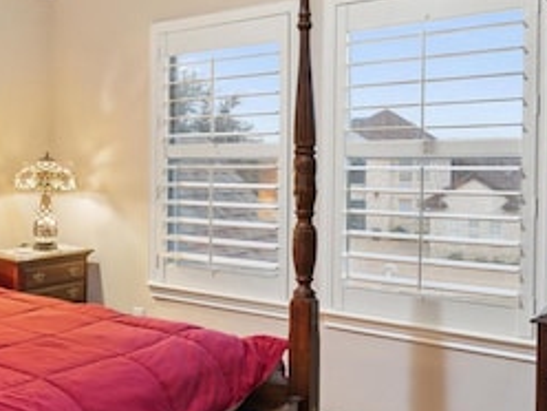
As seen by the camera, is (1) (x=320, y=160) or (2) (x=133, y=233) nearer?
(1) (x=320, y=160)

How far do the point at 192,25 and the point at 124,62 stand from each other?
576 millimetres

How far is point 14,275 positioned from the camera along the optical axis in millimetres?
3873

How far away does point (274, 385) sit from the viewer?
9.18ft

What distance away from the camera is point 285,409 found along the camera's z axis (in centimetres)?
271

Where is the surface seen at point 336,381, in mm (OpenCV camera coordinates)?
(276, 865, 3697)

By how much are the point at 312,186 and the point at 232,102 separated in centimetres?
129

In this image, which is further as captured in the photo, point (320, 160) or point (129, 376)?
point (320, 160)

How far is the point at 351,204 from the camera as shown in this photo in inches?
141

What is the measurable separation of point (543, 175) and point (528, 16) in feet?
2.16

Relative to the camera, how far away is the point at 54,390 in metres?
1.95

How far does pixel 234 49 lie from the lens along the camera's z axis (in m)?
3.91

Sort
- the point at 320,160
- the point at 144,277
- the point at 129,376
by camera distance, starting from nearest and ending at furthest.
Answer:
1. the point at 129,376
2. the point at 320,160
3. the point at 144,277

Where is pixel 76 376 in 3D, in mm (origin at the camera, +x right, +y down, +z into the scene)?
(-599, 518, 2073)

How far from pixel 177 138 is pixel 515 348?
202 cm

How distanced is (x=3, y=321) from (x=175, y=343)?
2.60ft

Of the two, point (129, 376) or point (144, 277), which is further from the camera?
point (144, 277)

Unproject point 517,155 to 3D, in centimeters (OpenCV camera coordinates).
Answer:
(98, -22, 323)

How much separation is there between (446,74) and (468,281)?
91 cm

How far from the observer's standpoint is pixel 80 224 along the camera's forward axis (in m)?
4.54

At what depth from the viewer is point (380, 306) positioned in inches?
141

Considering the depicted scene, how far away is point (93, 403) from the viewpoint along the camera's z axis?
1.97 metres

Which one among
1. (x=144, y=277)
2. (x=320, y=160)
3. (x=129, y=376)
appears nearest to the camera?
(x=129, y=376)
